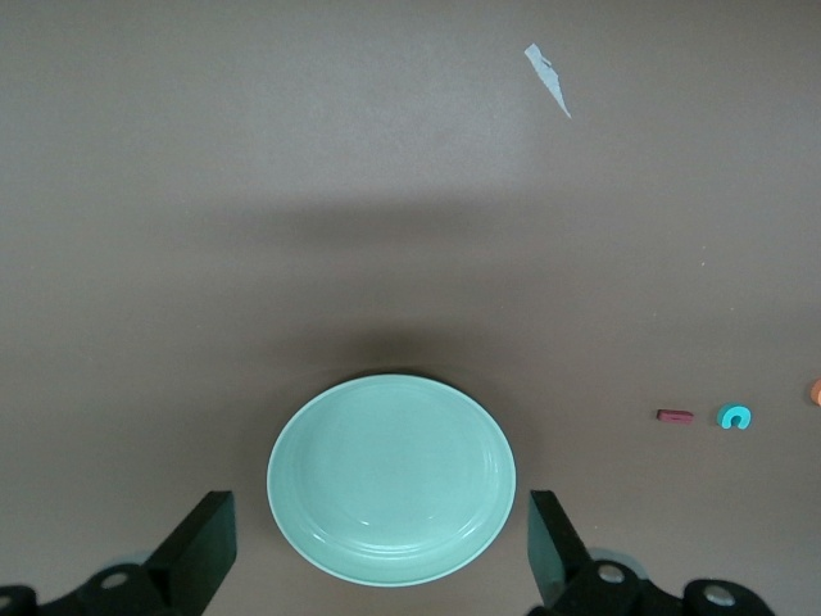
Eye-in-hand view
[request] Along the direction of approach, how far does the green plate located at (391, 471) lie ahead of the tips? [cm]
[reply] 24.2 cm
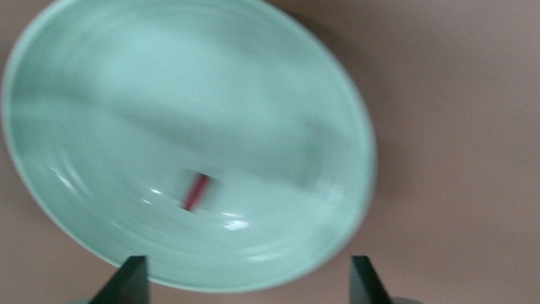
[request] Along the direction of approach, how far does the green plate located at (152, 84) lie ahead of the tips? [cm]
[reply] 4.1 cm
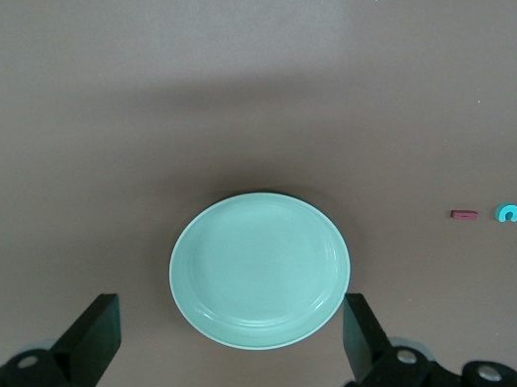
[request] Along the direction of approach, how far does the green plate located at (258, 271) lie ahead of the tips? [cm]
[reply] 26.2 cm
